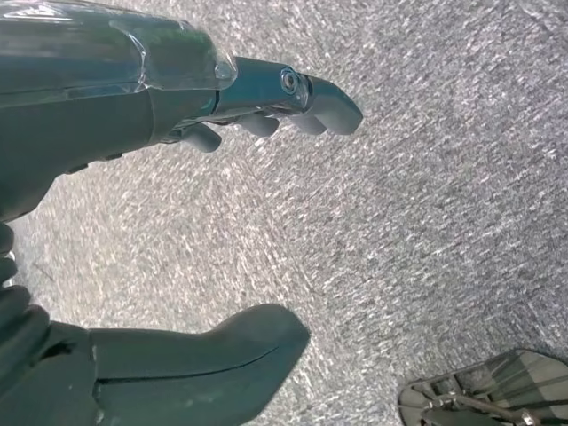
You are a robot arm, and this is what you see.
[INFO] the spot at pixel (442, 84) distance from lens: 0.407 m
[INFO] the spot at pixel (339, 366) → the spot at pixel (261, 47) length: 0.442 m
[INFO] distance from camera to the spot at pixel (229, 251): 0.563 m
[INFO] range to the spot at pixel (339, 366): 0.455 m
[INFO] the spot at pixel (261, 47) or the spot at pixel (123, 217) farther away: the spot at pixel (123, 217)
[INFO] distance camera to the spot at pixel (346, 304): 0.454 m
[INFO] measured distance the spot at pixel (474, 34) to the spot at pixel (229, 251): 0.402 m
